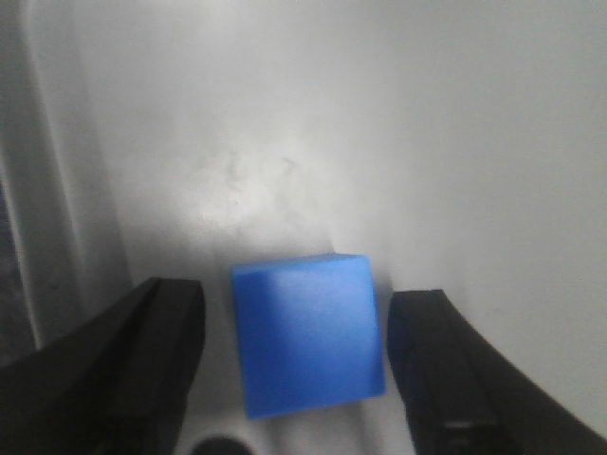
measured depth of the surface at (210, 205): 14.9 centimetres
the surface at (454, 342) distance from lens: 9.3 centimetres
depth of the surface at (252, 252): 14.8 centimetres
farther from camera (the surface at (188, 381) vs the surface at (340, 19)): the surface at (340, 19)
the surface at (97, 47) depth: 14.7 centimetres
